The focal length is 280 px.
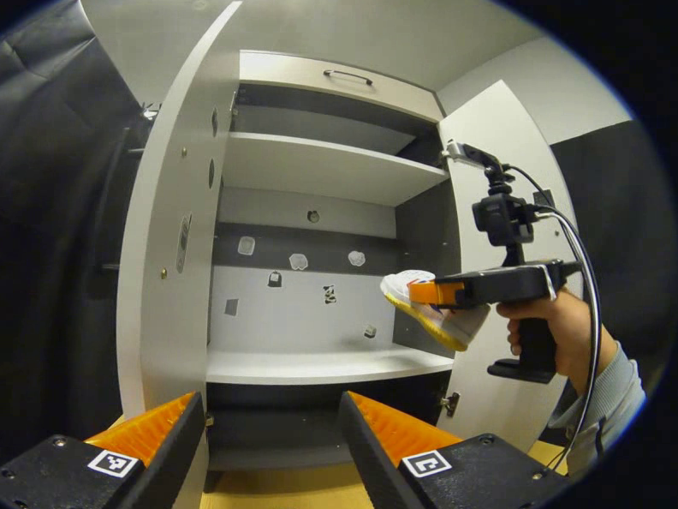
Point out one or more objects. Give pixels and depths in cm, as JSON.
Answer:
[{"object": "handle", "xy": [348, 76], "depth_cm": 49.5}, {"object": "shoe", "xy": [444, 323], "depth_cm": 28.5}]

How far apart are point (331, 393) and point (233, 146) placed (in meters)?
0.680

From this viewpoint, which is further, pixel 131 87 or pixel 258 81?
pixel 131 87

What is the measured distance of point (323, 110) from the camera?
1.764ft

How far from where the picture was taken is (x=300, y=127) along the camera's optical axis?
603 millimetres

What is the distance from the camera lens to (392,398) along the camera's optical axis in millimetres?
626

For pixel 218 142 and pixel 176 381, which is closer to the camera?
pixel 176 381

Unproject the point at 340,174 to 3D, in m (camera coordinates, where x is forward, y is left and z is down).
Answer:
(0.577, -0.010, -0.198)

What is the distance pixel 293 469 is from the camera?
12.34 inches

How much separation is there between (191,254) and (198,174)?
0.083 meters

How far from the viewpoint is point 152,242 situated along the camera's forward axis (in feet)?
0.382

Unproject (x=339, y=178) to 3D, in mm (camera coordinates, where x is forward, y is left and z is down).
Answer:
(598, -7, -193)

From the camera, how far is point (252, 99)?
47.7 cm

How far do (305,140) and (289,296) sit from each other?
0.400 metres

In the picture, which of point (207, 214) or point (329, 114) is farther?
point (329, 114)

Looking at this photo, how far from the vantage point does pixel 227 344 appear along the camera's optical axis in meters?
0.543

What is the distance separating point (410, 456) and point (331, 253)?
62.5cm

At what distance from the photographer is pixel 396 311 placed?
726mm
